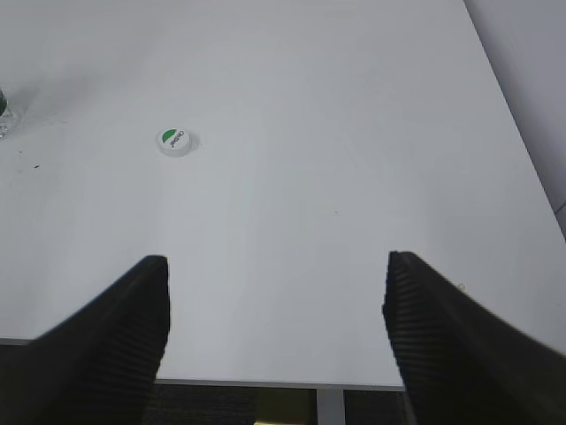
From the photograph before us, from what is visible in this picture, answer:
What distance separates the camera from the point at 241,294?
1.189 ft

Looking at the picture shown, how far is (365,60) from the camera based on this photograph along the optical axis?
0.561 m

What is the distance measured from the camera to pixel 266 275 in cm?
37.4

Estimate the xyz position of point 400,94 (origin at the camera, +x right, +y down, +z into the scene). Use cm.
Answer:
(13.9, -12.4, 52.7)

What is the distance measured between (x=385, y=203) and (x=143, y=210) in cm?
23.2

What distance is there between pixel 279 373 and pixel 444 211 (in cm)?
22.5

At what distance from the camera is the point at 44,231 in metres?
0.380

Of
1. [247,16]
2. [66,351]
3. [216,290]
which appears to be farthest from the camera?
[247,16]

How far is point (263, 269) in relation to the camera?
37.7 cm

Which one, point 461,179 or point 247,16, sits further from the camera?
point 247,16

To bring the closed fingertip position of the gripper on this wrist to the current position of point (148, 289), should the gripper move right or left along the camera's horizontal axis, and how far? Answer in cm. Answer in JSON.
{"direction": "left", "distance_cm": 3.0}

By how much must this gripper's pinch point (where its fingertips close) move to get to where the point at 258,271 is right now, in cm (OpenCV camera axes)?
(-2.2, 3.9, 25.5)

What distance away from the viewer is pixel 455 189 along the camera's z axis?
1.475 ft

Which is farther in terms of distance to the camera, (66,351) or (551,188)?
(551,188)

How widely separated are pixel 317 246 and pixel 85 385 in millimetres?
331

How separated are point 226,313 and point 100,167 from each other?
0.638ft

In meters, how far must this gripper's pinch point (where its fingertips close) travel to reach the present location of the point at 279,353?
0.237

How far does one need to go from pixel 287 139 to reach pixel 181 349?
238 millimetres

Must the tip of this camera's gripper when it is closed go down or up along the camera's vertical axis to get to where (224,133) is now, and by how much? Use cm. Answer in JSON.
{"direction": "up", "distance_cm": 9.3}

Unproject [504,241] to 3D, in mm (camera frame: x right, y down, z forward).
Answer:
(209, 43, 417)

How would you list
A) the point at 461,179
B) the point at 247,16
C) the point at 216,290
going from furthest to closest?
the point at 247,16 > the point at 461,179 > the point at 216,290

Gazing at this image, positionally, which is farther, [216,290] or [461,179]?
[461,179]

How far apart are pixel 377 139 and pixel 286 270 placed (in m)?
0.192

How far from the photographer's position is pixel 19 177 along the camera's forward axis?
409 mm

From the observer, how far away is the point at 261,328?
1.141 ft

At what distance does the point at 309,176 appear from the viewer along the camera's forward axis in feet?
1.448

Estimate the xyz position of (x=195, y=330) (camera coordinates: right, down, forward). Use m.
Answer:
(-0.070, 0.105, 0.342)
